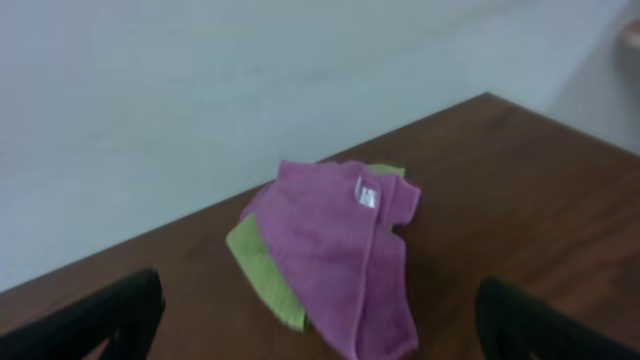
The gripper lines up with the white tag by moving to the right.
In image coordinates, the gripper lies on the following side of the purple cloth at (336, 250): left.
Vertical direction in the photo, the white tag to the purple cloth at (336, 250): down.
